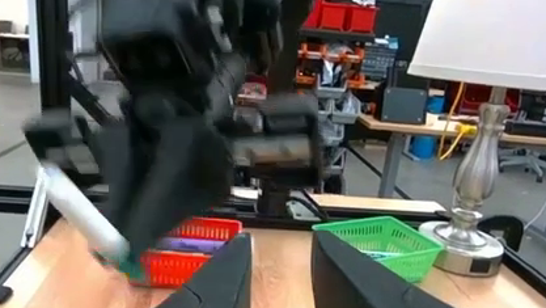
Query: What's the range from the camera to point (318, 98)? (in m) Round it. Answer in JSON.
Result: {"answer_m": 2.3}
Query: What's the range from the camera to point (358, 75)? (in m) Round it. Answer in JSON.
Result: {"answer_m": 2.4}
Query: What is the depth value of point (126, 32)? (in m) Round it. Answer in JSON.
Result: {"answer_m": 0.2}
Query: How far is point (169, 222) from where the picture was taken? (in m) Round it. Answer in JSON.
Result: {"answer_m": 0.2}
